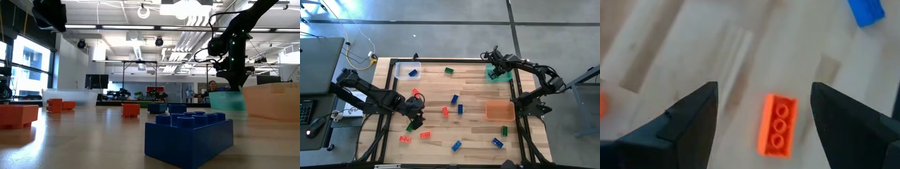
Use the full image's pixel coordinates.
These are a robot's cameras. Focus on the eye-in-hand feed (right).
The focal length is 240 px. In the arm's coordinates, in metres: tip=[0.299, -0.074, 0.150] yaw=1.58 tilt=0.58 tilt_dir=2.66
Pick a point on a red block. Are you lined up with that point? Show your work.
Red block: pixel (776, 125)
Spot straight below the gripper: (712, 92)
Offset right in the image ≈ 0.073 m
Offset up in the image ≈ -0.037 m
Image right, in the arm's axes = (cos(yaw), sin(yaw)) = (cos(1.58), sin(1.58)) = (-0.009, 1.000)
Image up, in the arm's axes = (-sin(yaw), cos(yaw)) = (-1.000, -0.009)
Move = offset right * image right + offset up * image up = 0.073 * (-0.009, 1.000) + (-0.037) * (-1.000, -0.009) = (0.036, 0.073) m
Goal = tip + move = (0.299, -0.074) + (0.036, 0.073) = (0.335, -0.001) m
Distance to move = sqrt(0.036^2 + 0.073^2) = 0.081 m
Lined up (within 0.02 m)? 0.081 >= 0.02, so no
